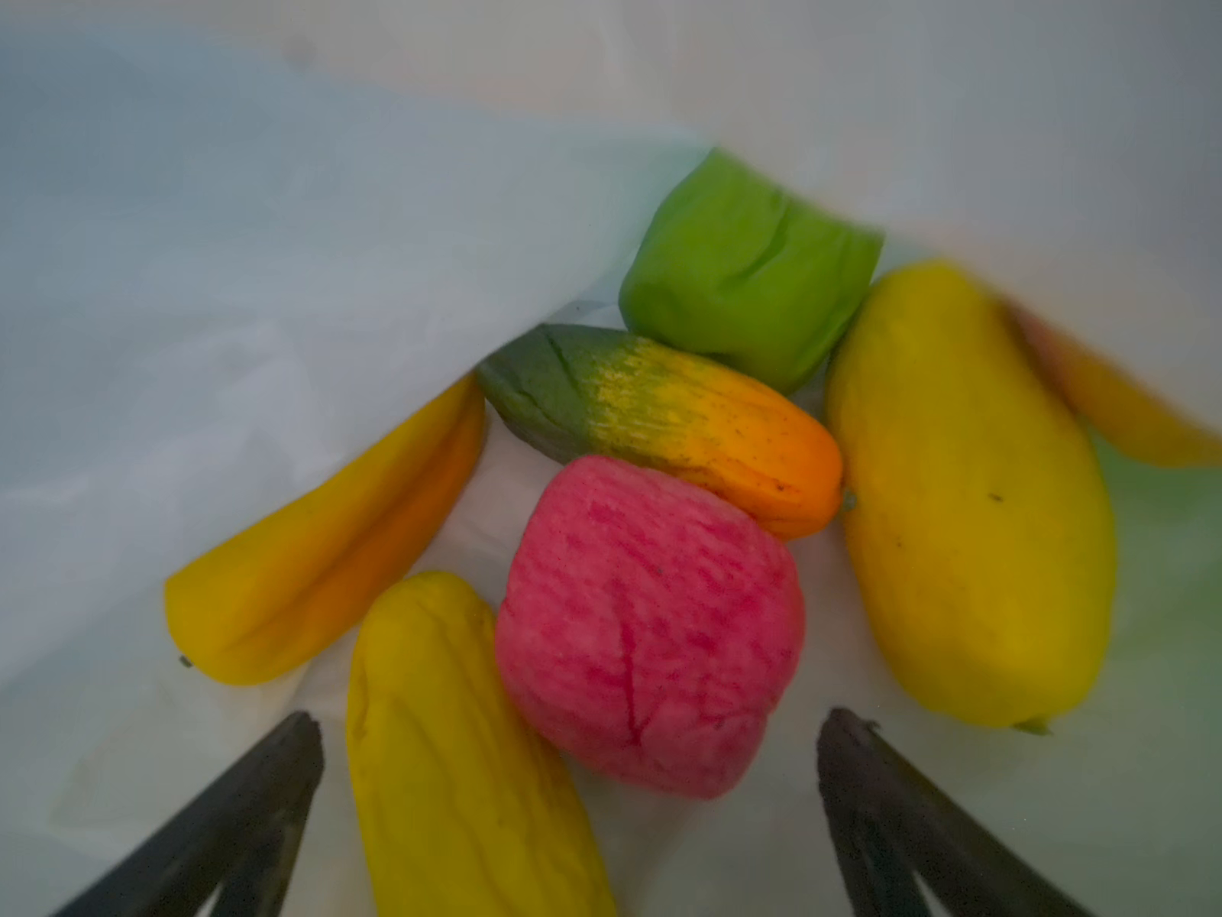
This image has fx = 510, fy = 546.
If this photo were mirrored by mistake, on which side of the half-hidden yellow fruit at (263, 600) would the green fruit at (747, 281) appear, right or left?
Answer:
left
In a frame centered on the green fruit at (747, 281) with image x pointing right, is the x coordinate of the half-hidden yellow fruit at (263, 600) negative or positive?
Answer:
negative
Rotate this image 180 degrees: would the half-hidden yellow fruit at (263, 600) then appear lower than the green fruit at (747, 281)?
Answer:
no
